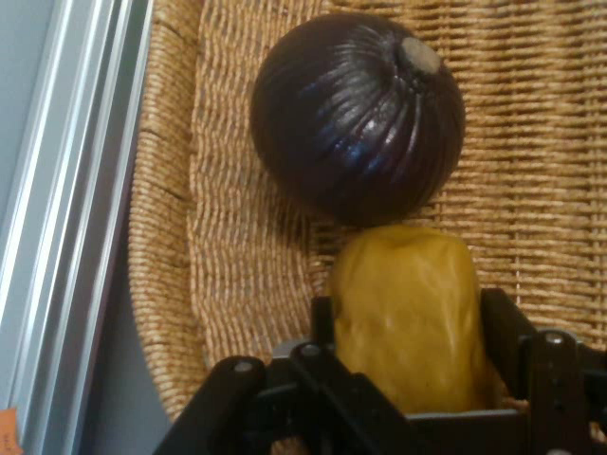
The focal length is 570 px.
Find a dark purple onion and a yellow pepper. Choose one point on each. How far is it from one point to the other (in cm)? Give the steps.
Dark purple onion: pixel (358, 114), depth ≈ 17.1 cm
Yellow pepper: pixel (409, 322), depth ≈ 16.4 cm
Offset across the image ≈ 6.3 cm
Depth offset = 17.1 - 16.4 = 0.7 cm
Straight-line distance = √(offset across the image² + depth offset²) = √(6.3² + 0.7²) = 6.3 cm
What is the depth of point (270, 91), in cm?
18.4
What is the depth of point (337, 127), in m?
0.172
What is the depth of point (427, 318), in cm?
16.3
